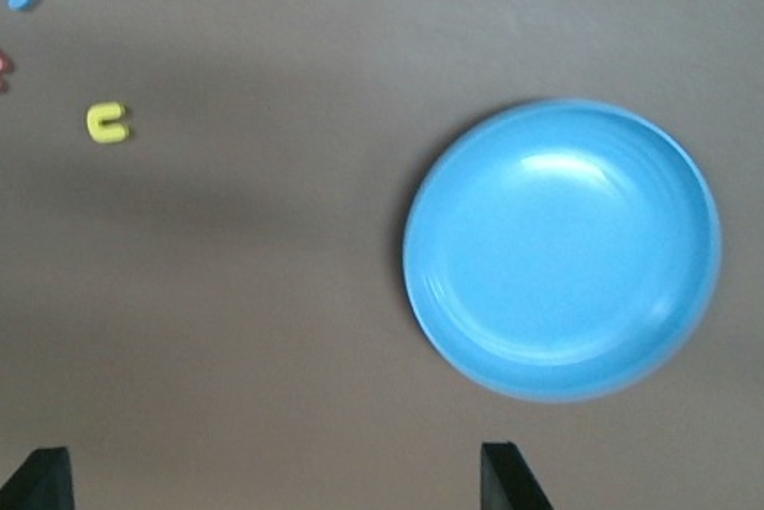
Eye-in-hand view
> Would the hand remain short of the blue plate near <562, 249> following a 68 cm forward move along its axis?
no
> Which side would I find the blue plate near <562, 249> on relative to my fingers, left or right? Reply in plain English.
To center on the blue plate near <562, 249>, the arm must translate right.
